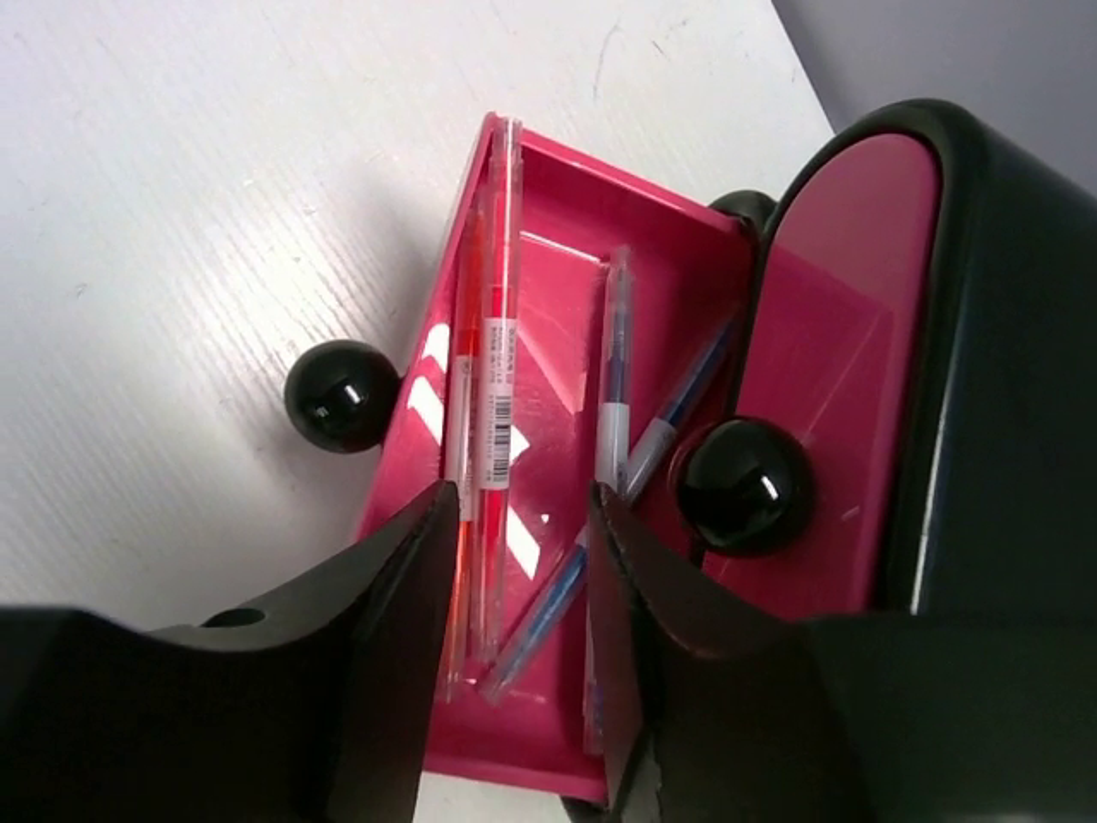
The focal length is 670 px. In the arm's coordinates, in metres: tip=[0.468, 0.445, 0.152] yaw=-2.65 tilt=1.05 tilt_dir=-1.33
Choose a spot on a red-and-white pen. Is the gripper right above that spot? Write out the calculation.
Red-and-white pen: at (504, 163)
Where the gripper would land: (406, 496)
Gap right in the image ≈ 0.002 m
Gap up in the image ≈ 0.087 m
Image right, in the arm's axes = (cos(yaw), sin(yaw)) = (cos(-2.65), sin(-2.65)) = (-0.882, -0.472)
Image up, in the arm's axes = (-sin(yaw), cos(yaw)) = (0.472, -0.882)
Move = gap right × image right + gap up × image up = 0.002 × (-0.882, -0.472) + 0.087 × (0.472, -0.882) = (0.039, -0.078) m
Goal = tip + move = (0.468, 0.445) + (0.039, -0.078) = (0.507, 0.367) m
Length of the move = √(0.039² + (-0.078)²) = 0.087 m
Lined up (within 0.02 m)? 0.087 ≥ 0.02, so no
